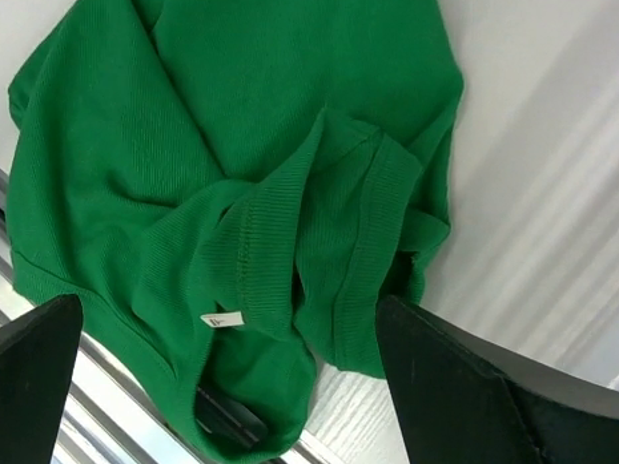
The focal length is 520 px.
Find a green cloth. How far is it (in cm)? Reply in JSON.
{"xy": [234, 112], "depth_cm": 28.3}
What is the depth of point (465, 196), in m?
0.26
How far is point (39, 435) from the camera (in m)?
0.12
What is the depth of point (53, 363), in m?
0.13
